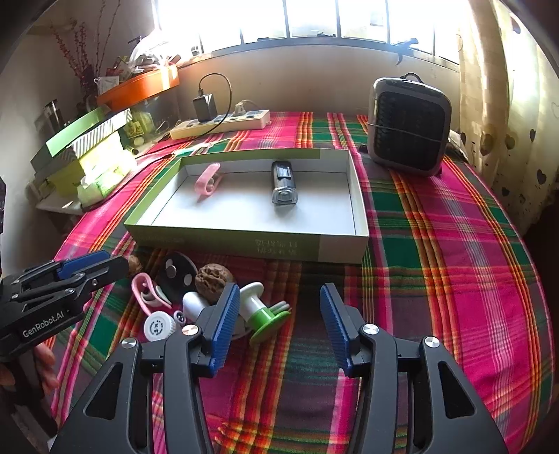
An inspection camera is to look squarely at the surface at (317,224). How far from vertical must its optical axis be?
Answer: 2 degrees
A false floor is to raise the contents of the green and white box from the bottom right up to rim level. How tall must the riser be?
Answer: 3cm
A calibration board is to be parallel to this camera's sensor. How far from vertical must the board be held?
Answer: 45 degrees
